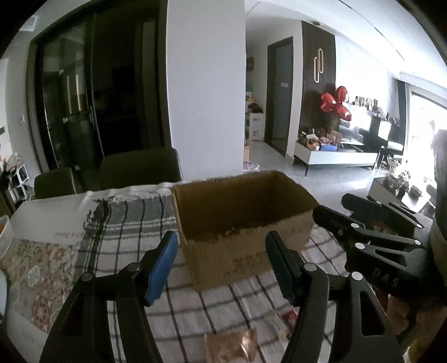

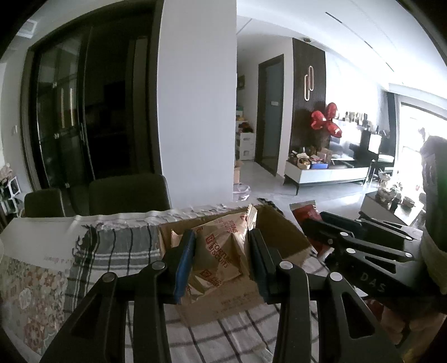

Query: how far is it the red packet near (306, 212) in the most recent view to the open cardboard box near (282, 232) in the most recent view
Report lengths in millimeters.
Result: 183 millimeters
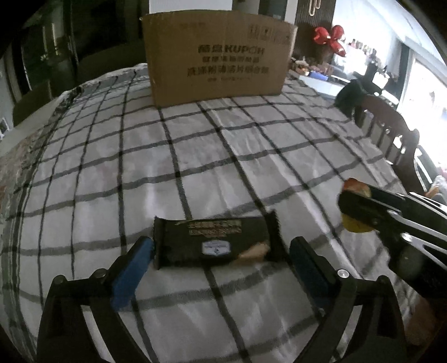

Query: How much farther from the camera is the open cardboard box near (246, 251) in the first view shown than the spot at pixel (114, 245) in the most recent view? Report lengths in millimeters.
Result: 124 millimeters
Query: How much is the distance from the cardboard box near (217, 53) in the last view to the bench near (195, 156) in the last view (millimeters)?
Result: 154 millimeters
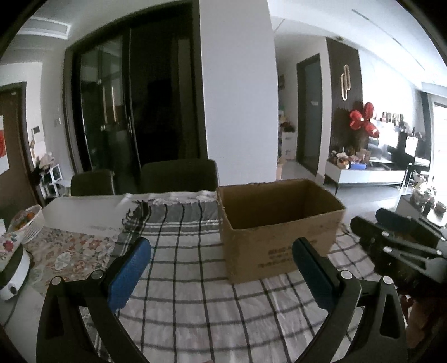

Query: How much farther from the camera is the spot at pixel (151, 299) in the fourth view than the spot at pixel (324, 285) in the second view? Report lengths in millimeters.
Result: 207 millimeters
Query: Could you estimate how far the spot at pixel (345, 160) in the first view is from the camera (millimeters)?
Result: 2167 millimeters
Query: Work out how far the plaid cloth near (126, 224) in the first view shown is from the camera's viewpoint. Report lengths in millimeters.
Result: 430 millimeters
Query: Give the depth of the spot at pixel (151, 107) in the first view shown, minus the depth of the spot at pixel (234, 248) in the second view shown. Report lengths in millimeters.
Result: 1103 millimeters
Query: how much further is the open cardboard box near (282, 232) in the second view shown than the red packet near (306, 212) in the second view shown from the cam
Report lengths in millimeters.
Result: 168 millimeters
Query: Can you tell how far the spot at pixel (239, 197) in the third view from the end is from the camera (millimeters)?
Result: 1738 millimeters
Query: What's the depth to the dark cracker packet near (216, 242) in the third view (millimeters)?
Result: 113 millimeters
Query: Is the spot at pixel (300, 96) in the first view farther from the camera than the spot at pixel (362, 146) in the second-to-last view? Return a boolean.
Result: true
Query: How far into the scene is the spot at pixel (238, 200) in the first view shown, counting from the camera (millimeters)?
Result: 369 millimeters
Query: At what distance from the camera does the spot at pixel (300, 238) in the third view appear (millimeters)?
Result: 97 millimeters
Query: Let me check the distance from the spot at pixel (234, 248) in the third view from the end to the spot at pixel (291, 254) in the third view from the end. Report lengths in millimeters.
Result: 245 millimeters
